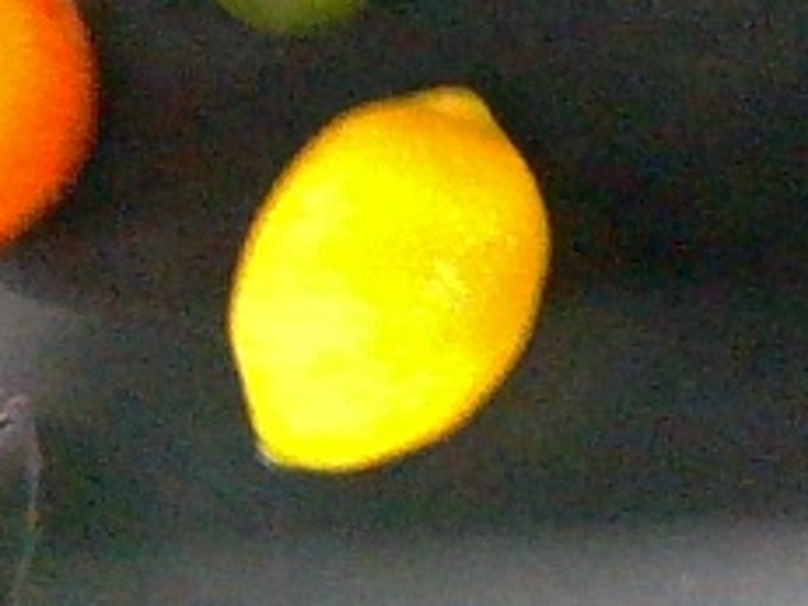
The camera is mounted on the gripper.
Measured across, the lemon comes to 0.074 m.
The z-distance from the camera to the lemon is 0.299 m.
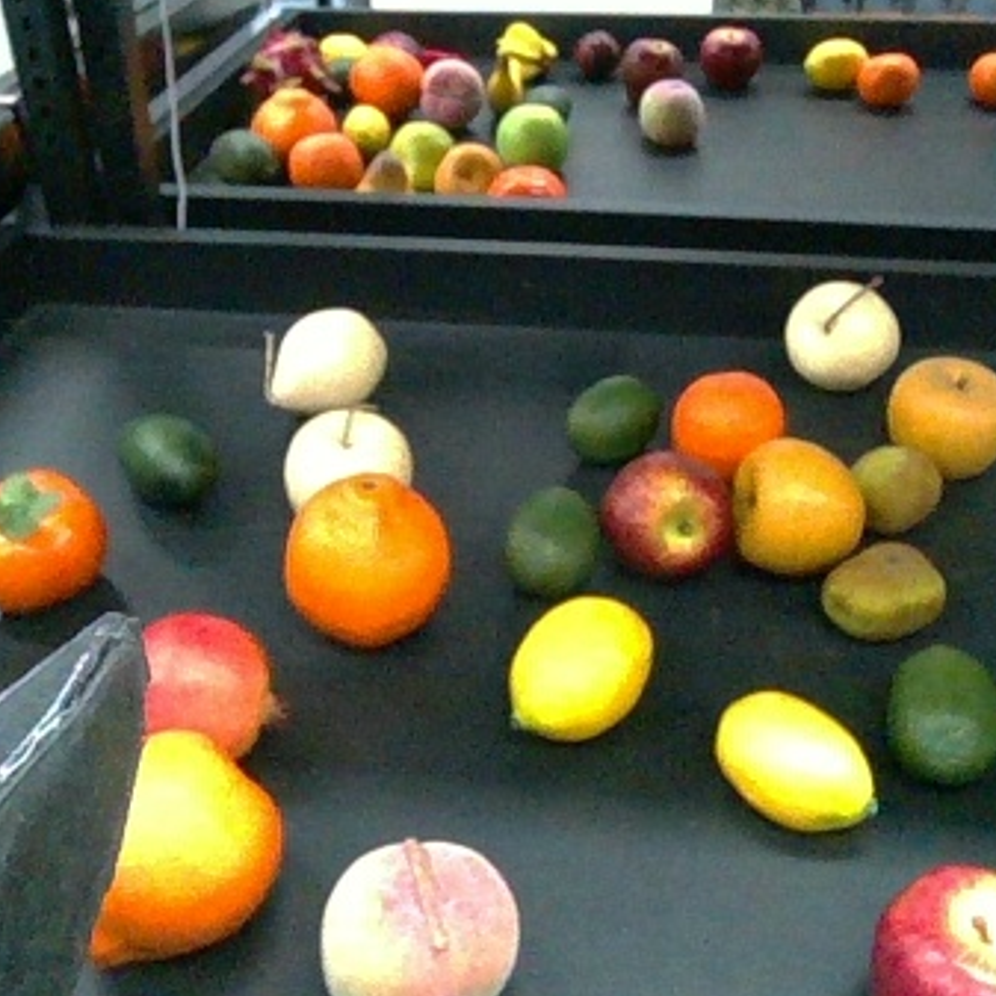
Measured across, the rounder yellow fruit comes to 0.073 m.
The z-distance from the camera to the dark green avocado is 0.596 m.
